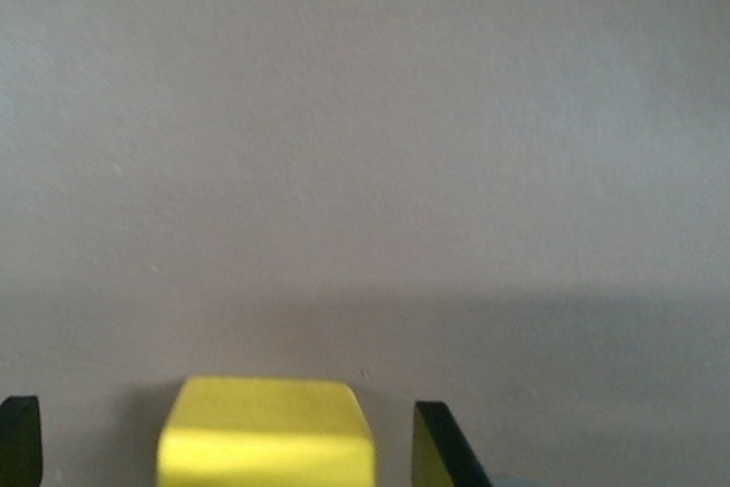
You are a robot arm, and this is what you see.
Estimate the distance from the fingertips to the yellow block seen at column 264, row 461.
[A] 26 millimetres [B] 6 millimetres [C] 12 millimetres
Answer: A
